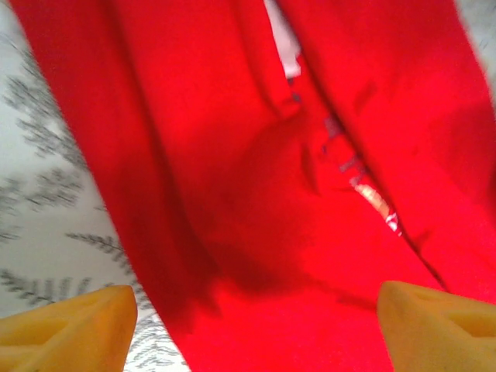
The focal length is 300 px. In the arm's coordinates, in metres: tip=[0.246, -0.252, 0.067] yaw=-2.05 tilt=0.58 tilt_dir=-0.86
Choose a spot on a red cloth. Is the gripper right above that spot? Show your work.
Red cloth: at (262, 263)
Going straight down, the gripper lands at: (232, 269)
Offset right in the image ≈ 0.014 m
Offset up in the image ≈ 0.002 m
Image right, in the arm's axes = (cos(yaw), sin(yaw)) = (cos(-2.05), sin(-2.05)) = (-0.461, -0.887)
Image up, in the arm's axes = (-sin(yaw), cos(yaw)) = (0.887, -0.461)
Move = offset right * image right + offset up * image up = 0.014 * (-0.461, -0.887) + 0.002 * (0.887, -0.461) = (-0.005, -0.013) m
Target = tip + move = (0.246, -0.252) + (-0.005, -0.013) = (0.241, -0.265) m
Length of the move = sqrt((-0.005)^2 + (-0.013)^2) = 0.014 m
Lined up (within 0.02 m)? 0.014 < 0.02, so yes
